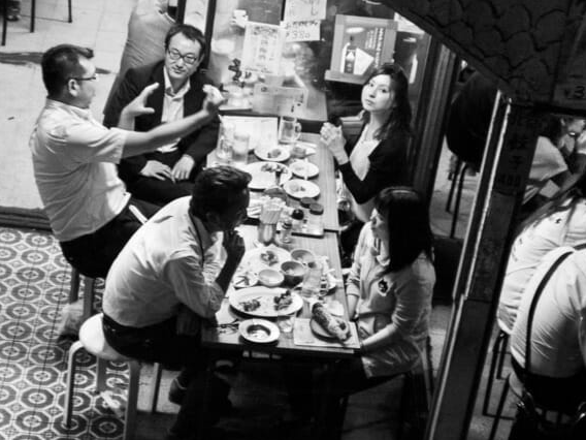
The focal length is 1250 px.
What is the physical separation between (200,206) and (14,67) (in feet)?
19.3

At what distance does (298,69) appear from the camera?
10.5m

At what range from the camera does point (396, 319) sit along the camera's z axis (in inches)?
299

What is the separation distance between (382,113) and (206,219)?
2222 mm

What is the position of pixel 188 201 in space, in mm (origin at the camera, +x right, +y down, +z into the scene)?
(-625, -109, 7540)

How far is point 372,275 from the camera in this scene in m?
7.83

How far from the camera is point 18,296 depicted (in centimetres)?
941

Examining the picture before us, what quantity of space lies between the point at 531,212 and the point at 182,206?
3214mm

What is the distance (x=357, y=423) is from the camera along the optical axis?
8644mm

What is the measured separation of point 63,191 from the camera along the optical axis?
8.34 m

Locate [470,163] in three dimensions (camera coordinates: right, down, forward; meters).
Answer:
(1.41, -0.45, 9.87)

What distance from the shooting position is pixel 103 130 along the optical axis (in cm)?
816

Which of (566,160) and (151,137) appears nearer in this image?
(151,137)

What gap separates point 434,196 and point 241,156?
2931 mm

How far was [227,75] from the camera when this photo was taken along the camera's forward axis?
33.9ft

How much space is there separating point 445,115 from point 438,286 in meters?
1.42

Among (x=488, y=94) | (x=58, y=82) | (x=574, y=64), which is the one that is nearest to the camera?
(x=574, y=64)

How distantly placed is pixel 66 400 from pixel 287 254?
1733mm

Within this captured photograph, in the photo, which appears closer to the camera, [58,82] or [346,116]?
[58,82]

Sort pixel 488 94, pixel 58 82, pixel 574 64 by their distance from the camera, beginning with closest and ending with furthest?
pixel 574 64
pixel 58 82
pixel 488 94

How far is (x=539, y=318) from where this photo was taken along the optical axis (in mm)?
7612

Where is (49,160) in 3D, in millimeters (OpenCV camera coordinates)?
(-1584, -387, 8240)

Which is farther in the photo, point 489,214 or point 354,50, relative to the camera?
point 354,50
